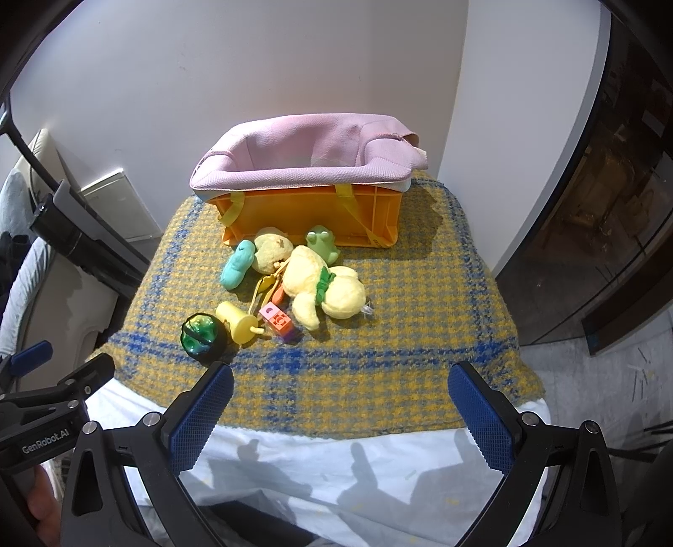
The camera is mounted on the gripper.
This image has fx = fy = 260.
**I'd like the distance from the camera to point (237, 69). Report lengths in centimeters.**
38

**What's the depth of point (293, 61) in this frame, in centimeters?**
39

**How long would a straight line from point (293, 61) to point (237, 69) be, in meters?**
0.12

